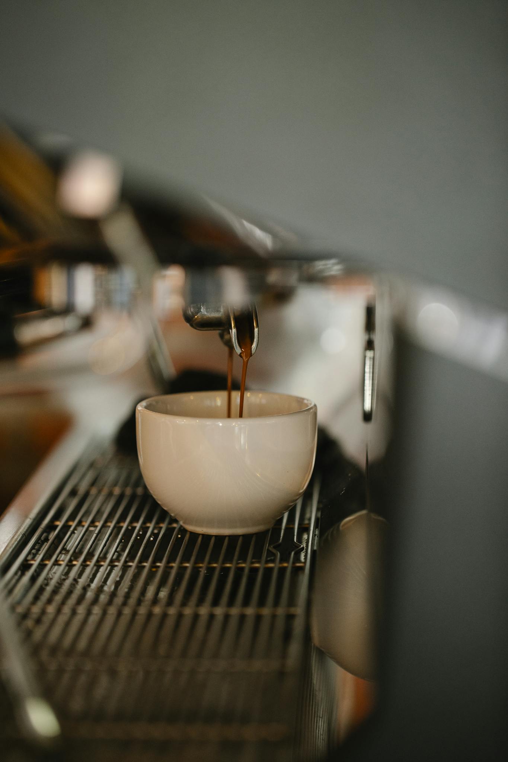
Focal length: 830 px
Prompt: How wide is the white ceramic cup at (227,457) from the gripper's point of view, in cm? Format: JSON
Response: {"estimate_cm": 8.6}

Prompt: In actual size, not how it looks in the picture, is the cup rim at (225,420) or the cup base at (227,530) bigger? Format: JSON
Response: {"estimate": "cup rim"}

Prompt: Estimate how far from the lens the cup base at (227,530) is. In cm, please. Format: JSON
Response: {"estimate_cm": 41.3}

